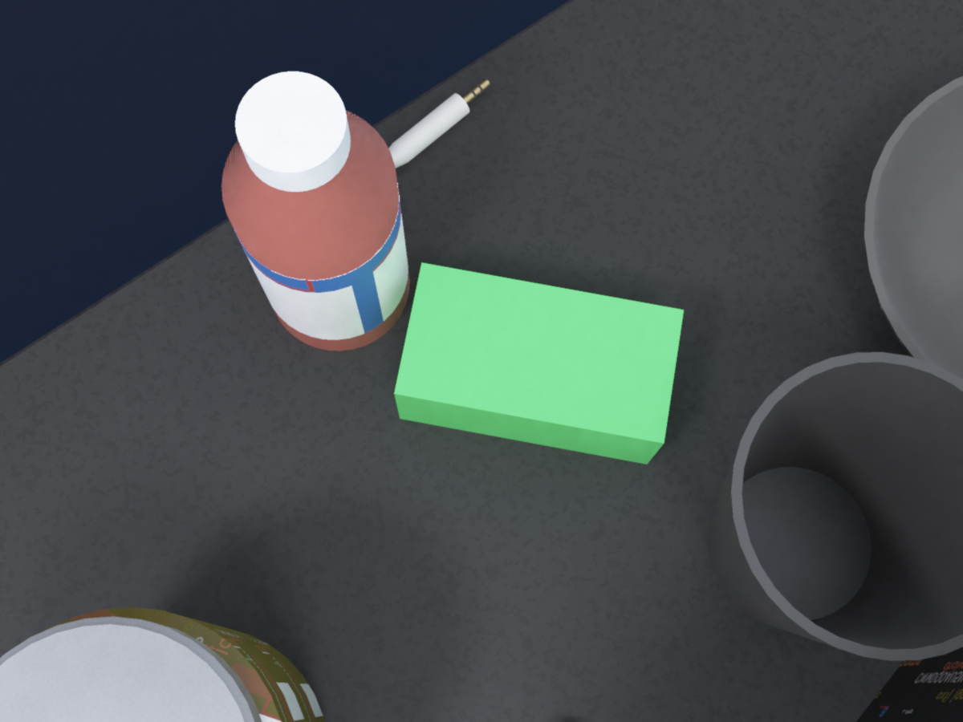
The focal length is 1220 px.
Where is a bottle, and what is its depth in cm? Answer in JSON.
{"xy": [317, 212], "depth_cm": 35.0}
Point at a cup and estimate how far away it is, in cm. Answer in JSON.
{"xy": [851, 509], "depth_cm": 43.8}
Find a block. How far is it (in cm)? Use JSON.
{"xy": [538, 363], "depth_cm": 41.5}
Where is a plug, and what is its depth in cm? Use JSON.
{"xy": [433, 125], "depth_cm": 47.0}
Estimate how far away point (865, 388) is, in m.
0.37
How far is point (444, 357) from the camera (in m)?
0.41
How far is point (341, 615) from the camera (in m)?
0.43
